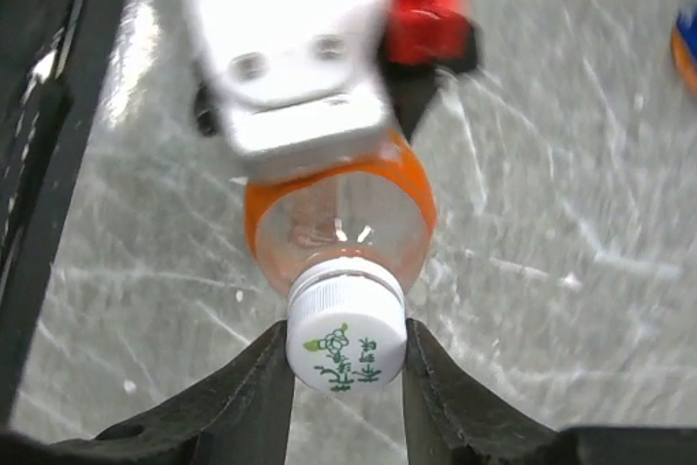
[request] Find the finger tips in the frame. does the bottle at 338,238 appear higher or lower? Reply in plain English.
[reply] The bottle at 338,238 is higher in the frame.
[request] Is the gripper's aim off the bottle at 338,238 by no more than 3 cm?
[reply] Yep
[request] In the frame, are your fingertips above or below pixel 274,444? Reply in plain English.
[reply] The fingertips appear above pixel 274,444 in the frame.
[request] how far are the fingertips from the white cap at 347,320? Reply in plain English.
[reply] Straight-line range from the fingertips to the white cap at 347,320: 2.4 cm.
